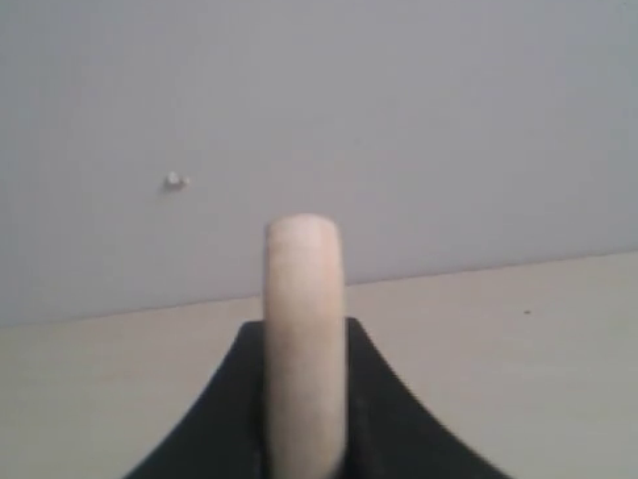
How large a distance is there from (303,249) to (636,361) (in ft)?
1.146

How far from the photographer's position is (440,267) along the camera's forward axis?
532 millimetres

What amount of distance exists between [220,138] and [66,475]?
0.277 m

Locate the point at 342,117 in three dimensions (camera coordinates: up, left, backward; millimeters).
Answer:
(93, -18, -491)

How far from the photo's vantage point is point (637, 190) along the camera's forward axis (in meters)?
0.452

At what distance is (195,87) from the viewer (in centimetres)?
51.9

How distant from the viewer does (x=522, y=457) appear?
0.353 m

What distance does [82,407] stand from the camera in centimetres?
54.3

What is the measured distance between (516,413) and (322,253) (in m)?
0.322

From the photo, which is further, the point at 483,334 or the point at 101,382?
the point at 101,382

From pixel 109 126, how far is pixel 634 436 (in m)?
0.454

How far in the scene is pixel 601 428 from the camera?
1.152 feet

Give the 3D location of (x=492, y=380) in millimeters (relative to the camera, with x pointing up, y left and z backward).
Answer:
(-85, -105, -408)

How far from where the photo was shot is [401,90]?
1.527 feet

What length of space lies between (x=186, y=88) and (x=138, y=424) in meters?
0.264

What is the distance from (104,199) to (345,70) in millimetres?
276

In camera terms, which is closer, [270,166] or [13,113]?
[270,166]

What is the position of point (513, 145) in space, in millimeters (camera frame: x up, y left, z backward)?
(67, -137, -462)

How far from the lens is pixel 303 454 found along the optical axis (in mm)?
87

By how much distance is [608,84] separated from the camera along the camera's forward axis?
422 mm

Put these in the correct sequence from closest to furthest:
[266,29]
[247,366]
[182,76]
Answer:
[247,366], [266,29], [182,76]

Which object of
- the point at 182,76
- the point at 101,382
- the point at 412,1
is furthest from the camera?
the point at 101,382

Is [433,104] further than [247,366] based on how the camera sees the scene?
Yes
